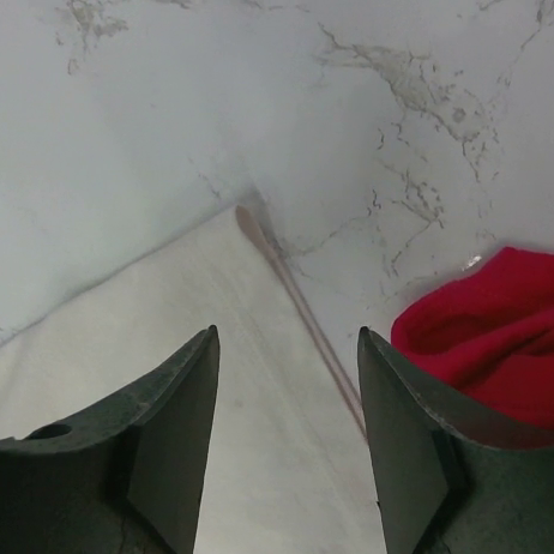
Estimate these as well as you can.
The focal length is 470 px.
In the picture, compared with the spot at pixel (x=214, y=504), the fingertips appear higher.
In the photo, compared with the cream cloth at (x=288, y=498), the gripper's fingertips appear higher.
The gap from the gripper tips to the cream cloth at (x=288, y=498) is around 4 inches.
